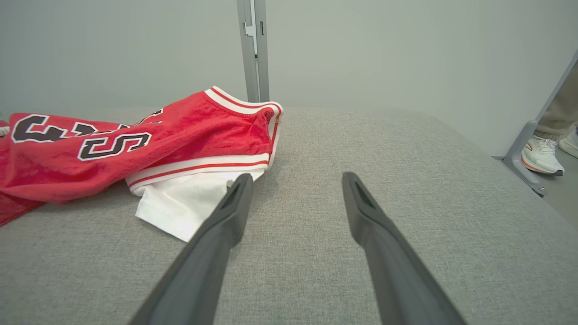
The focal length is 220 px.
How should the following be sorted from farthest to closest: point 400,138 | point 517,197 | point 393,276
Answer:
point 400,138 → point 517,197 → point 393,276

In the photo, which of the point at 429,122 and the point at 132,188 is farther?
the point at 429,122

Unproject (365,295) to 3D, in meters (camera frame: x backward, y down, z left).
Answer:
(-0.171, 0.105, -0.060)

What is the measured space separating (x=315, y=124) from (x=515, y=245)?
0.290 meters

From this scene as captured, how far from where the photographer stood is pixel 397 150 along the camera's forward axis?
326 millimetres

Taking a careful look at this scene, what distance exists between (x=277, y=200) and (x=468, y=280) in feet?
0.595

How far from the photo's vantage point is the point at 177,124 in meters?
0.248

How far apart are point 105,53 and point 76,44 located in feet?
0.296

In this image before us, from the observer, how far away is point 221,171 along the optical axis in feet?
0.765

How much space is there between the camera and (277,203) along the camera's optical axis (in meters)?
0.234

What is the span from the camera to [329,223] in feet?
0.715

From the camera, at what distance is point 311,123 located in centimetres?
39.4

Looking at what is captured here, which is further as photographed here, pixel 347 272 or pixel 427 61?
pixel 427 61

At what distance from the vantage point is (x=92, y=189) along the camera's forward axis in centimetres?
21.1

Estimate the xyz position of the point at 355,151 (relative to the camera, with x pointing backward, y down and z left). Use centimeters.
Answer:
(-31.7, -1.4, -9.5)

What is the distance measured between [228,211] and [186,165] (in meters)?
0.178

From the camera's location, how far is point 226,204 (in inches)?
3.47
